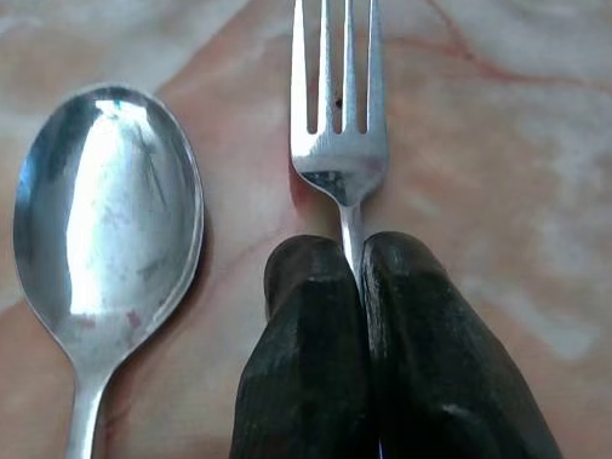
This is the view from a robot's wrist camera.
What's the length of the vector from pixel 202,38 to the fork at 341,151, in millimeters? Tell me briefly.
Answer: The segment joining pixel 202,38 and the fork at 341,151 has a length of 67 millimeters.
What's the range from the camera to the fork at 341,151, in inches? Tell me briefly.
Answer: Seen from the camera, the fork at 341,151 lies at a depth of 4.7 inches.
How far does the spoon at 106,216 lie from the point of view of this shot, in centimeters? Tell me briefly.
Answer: Relative to the camera, the spoon at 106,216 sits at a depth of 10.4 centimeters.
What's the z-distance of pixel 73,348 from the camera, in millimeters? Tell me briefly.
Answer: Relative to the camera, pixel 73,348 sits at a depth of 97 millimeters.
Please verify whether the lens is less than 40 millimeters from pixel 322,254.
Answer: No.
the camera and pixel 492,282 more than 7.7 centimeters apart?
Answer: Yes.
